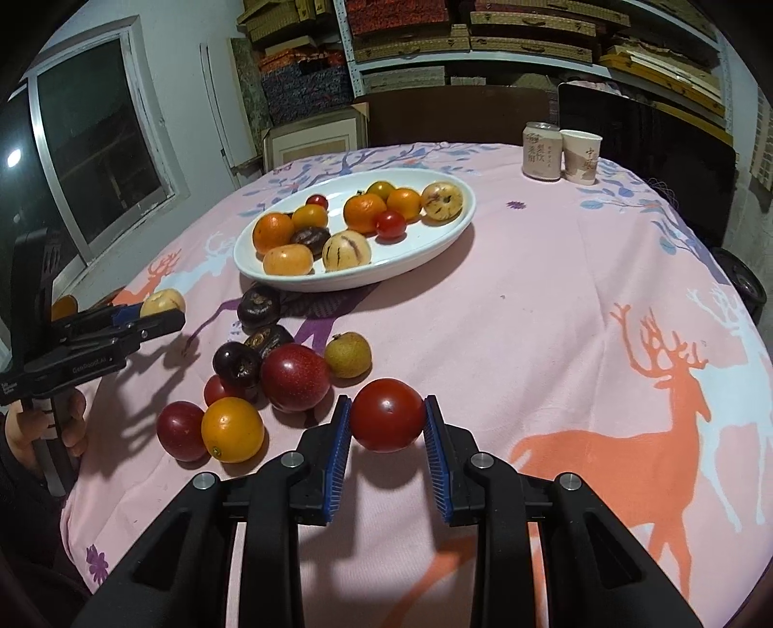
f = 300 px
The can at (x=543, y=142) lies at a distance from the cup at (x=580, y=147) of about 64 mm.
The small red tomato at (x=387, y=413) measures 29 mm across.
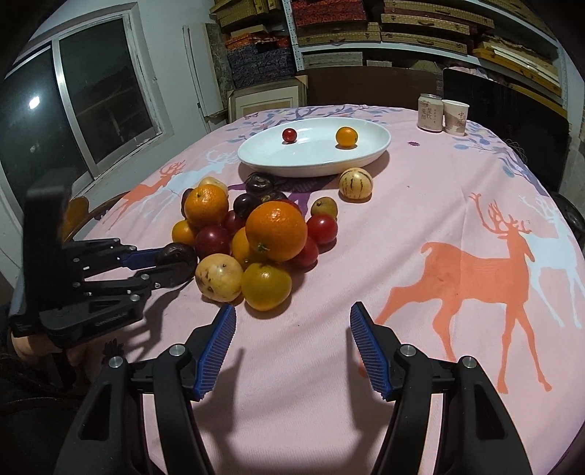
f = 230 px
The big orange at (x=275, y=226) lies at a distance from the red cherry tomato at (x=321, y=226) of about 61 mm.
The big orange at (x=275, y=226) measures 43 mm across.
